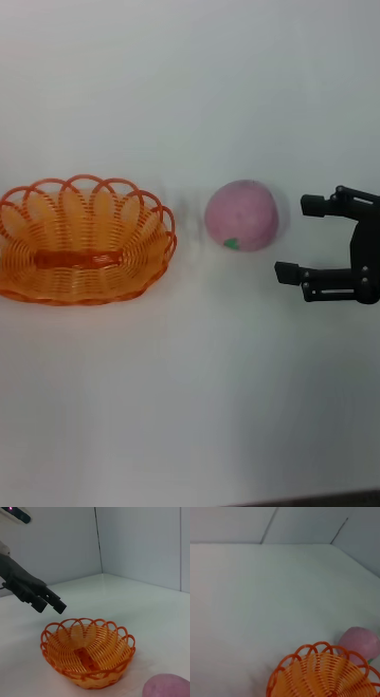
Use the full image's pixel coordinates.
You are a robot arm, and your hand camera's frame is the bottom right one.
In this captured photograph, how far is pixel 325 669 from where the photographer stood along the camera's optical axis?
30.8cm

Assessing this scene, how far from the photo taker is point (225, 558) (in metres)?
0.44

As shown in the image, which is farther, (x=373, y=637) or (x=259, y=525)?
(x=259, y=525)

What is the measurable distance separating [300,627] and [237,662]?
135 millimetres

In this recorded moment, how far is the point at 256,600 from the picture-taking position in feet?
1.26

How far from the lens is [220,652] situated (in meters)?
0.28

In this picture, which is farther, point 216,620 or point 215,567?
point 215,567

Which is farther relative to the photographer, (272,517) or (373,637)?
(272,517)

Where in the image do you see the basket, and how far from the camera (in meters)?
(327,677), 0.306 meters

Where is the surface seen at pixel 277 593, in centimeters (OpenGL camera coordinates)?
(-1.4, 1.6, -43.2)

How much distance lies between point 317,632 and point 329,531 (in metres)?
0.47

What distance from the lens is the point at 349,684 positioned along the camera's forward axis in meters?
0.31

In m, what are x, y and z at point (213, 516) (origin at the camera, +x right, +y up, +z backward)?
(-0.122, 0.147, -0.419)

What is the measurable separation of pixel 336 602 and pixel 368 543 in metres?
0.36

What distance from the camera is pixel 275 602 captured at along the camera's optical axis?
0.41 m

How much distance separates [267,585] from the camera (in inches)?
17.11

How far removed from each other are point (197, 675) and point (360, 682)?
197 millimetres

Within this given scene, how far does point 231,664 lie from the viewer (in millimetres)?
270
